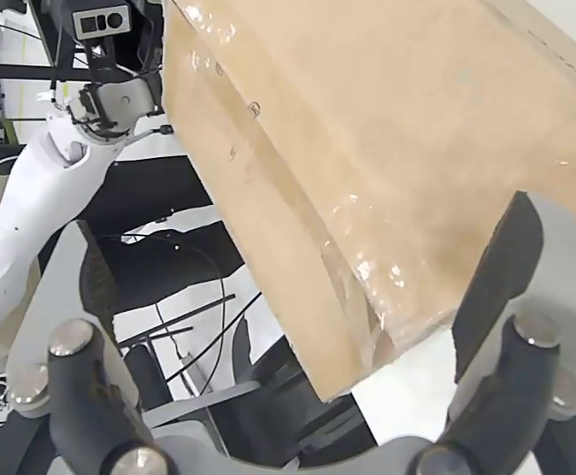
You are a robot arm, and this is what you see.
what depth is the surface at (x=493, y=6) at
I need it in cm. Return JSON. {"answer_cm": 15.7}
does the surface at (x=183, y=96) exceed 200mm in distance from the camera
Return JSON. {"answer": true}
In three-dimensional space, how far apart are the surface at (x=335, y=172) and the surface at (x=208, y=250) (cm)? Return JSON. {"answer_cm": 83.5}
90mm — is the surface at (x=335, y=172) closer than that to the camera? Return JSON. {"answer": false}
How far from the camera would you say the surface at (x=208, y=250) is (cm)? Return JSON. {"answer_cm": 101.1}
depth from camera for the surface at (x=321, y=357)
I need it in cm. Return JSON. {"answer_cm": 27.3}
